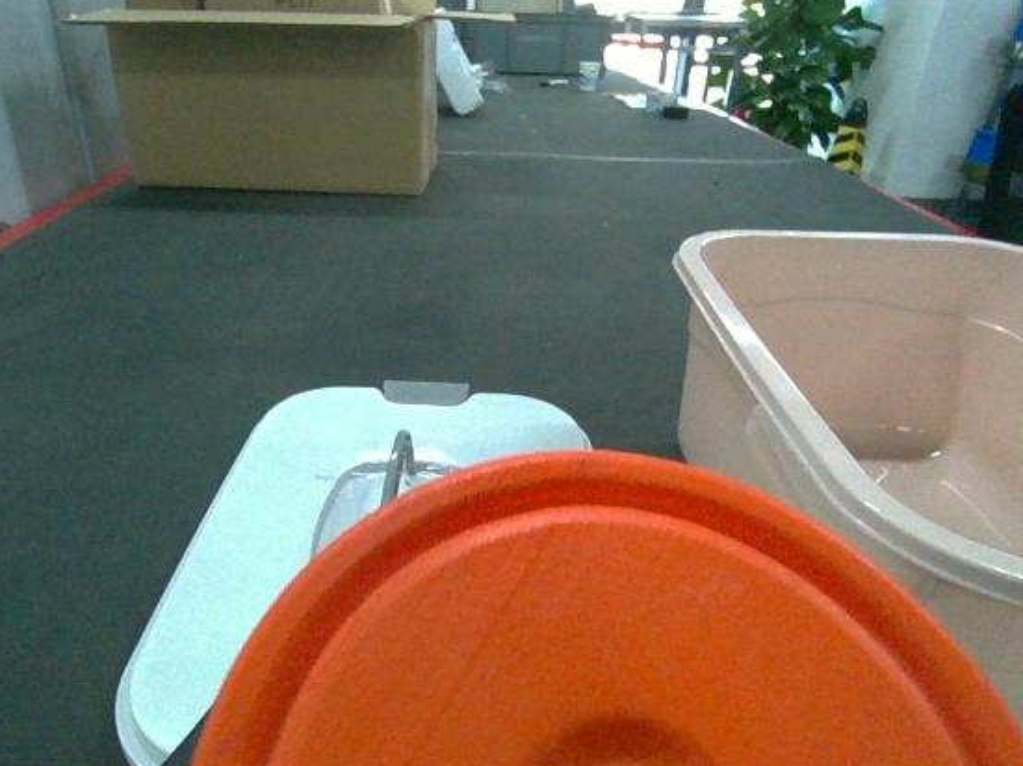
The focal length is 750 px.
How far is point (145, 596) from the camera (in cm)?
40.5
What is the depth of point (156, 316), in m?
0.74
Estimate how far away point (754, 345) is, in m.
0.33
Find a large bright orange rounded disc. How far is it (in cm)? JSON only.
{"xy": [615, 685], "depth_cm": 7.2}
